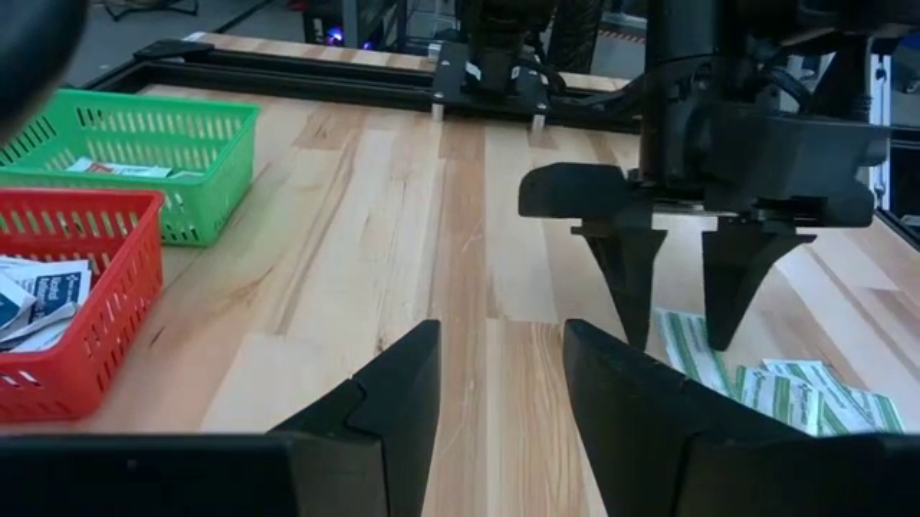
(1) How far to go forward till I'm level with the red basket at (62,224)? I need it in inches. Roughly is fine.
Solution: About 6 in, forward only.
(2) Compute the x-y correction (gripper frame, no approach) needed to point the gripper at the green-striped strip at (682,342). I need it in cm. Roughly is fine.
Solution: It's 12 cm right and 9 cm down.
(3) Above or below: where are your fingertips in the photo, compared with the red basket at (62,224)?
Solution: The fingertips appear below the red basket at (62,224) in the photo.
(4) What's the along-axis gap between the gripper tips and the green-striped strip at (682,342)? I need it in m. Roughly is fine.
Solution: I'd say 0.15 m.
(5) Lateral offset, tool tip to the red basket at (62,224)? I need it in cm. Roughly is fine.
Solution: Around 23 cm left.
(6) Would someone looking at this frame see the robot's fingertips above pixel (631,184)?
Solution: No.
